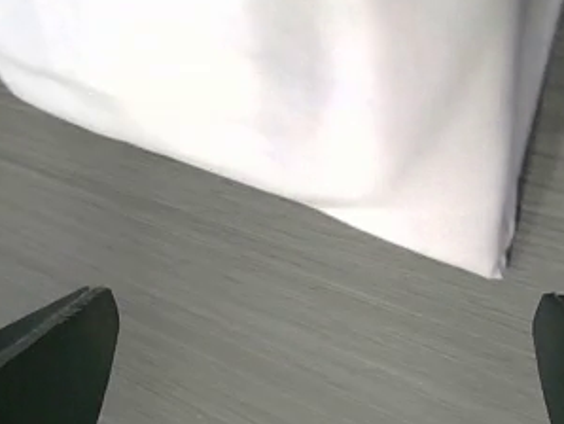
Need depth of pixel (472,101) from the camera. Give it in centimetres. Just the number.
20.6
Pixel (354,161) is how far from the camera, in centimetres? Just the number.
23.8
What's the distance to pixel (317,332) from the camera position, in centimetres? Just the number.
31.0
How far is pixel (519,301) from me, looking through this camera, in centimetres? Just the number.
24.5
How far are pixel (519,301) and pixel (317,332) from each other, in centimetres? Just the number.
9.4
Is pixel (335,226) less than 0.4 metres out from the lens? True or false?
True
